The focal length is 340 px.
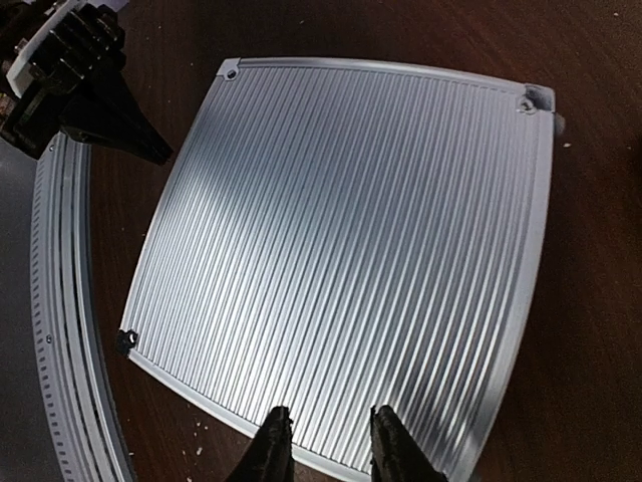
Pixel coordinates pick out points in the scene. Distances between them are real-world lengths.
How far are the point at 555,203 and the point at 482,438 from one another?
0.147 metres

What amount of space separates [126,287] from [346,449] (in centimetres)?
23.5

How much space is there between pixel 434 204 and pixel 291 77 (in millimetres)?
110

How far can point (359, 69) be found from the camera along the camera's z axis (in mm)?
168

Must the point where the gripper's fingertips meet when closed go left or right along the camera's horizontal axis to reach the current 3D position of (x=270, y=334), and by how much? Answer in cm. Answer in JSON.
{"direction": "left", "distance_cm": 2.7}

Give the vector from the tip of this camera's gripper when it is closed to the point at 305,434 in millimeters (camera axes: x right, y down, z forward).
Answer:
(-11, 31, 40)

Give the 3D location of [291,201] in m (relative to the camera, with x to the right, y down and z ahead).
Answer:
(-0.016, -0.018, 0.160)

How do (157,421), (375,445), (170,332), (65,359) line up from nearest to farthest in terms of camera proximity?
(375,445)
(170,332)
(157,421)
(65,359)

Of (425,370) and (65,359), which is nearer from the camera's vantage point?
(425,370)

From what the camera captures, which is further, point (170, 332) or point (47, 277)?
point (47, 277)

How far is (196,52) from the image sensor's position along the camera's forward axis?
12.36 inches

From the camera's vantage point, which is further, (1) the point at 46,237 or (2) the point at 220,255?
(1) the point at 46,237

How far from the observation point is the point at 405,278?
13.6cm

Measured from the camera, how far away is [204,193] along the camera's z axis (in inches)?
7.04

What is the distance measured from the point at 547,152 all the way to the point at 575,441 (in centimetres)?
16.7

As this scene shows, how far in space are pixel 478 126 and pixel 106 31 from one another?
165mm

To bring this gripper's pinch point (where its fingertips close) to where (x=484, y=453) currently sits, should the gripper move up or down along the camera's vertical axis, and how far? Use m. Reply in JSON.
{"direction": "down", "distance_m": 0.071}

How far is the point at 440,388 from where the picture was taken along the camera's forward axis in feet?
0.394

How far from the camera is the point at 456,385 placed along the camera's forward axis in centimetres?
11.8

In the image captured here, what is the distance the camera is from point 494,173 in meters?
0.134

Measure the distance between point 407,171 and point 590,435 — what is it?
7.56 inches

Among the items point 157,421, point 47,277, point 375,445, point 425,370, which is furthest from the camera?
point 47,277

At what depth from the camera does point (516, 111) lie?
13.6cm

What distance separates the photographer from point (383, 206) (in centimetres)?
14.6

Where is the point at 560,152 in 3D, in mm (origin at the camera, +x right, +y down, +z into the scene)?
(155, -57, 183)

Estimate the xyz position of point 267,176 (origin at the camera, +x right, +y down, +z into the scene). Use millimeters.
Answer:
(-30, -32, 168)

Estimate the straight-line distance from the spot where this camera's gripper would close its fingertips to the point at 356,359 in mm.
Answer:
43
